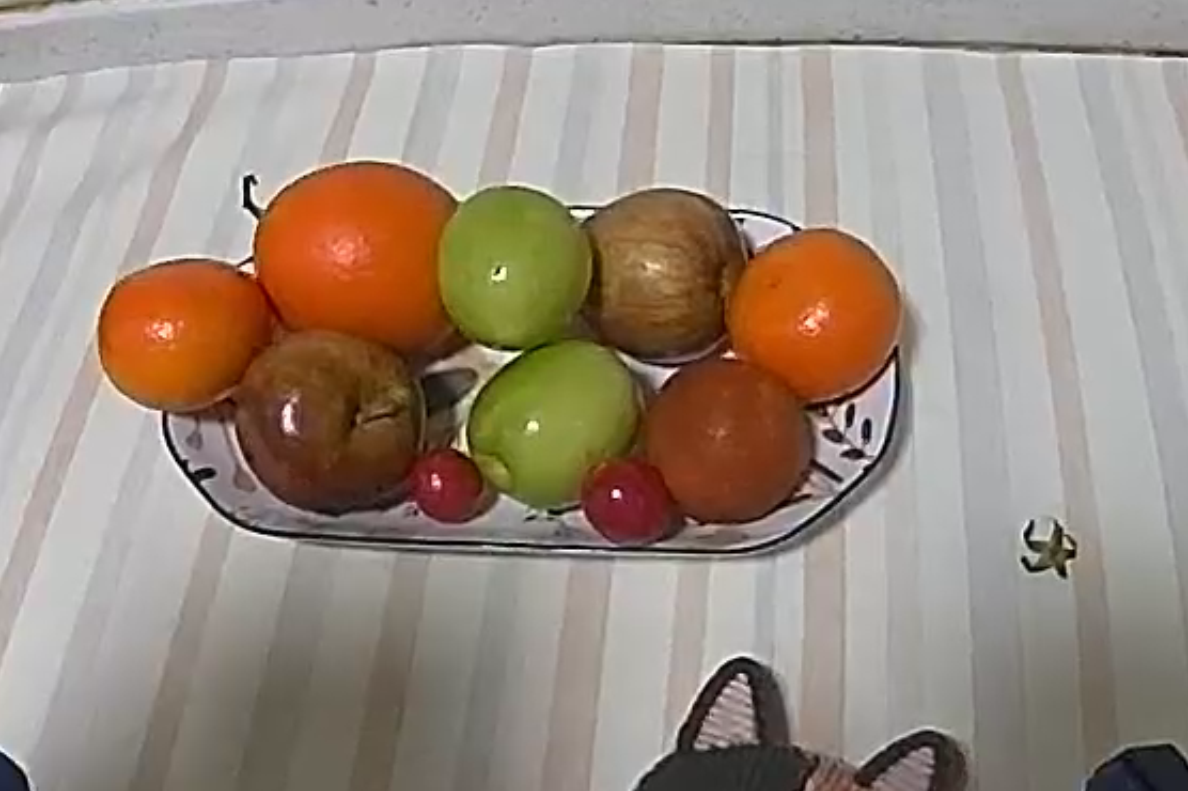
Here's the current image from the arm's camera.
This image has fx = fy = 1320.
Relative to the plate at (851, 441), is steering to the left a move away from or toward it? away from
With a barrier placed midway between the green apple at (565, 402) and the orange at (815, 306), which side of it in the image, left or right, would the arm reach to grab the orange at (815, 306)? right
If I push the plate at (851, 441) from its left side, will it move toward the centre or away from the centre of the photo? away from the centre
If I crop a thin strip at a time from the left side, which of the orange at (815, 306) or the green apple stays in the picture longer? the orange
